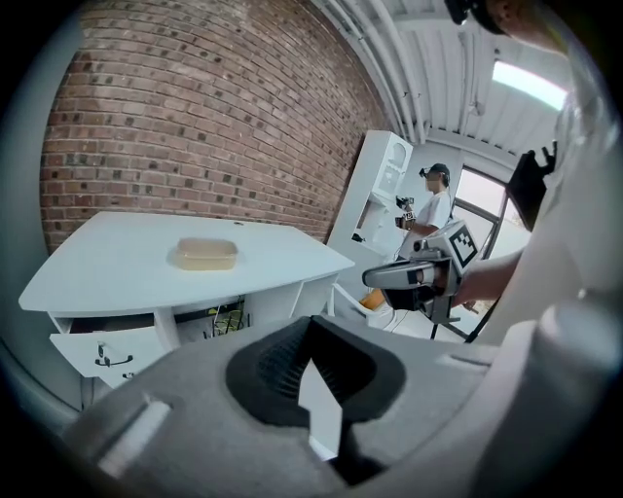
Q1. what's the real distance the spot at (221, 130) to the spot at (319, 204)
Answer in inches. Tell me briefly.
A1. roughly 37.5 in

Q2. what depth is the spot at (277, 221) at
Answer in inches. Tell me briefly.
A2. It's roughly 42.4 in from the lens.

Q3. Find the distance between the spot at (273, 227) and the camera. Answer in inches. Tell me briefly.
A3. Depth: 37.8 in.

